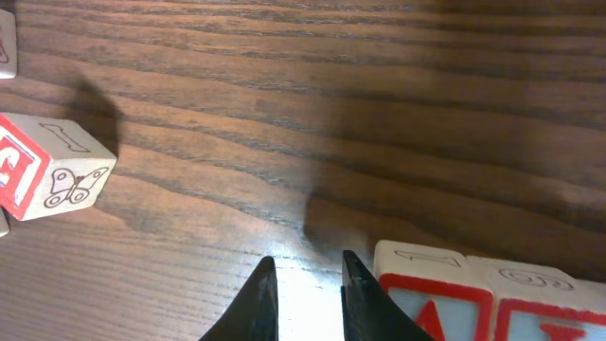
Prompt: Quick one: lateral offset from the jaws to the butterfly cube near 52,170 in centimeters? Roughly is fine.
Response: 9 left

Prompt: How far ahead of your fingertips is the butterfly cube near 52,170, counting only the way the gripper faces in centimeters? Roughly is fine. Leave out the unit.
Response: 3

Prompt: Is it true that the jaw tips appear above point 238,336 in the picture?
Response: yes

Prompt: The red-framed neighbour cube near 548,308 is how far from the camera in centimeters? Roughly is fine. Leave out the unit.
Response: 7

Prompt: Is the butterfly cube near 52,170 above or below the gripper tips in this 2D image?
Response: above

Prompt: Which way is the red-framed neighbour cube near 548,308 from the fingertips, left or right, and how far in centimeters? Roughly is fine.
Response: 6 right

